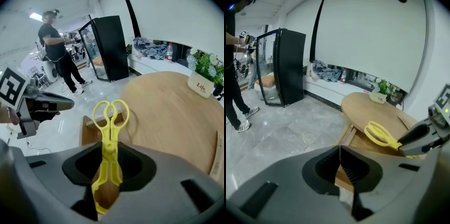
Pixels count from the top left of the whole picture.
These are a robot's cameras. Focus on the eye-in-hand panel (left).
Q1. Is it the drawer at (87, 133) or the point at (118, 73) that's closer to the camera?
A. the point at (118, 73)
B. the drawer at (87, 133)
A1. B.

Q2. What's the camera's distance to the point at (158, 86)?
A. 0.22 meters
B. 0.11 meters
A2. A.

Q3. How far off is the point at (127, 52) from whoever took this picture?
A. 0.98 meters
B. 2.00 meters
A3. A.

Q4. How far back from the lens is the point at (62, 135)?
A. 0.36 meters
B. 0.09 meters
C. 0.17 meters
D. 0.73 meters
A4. D.

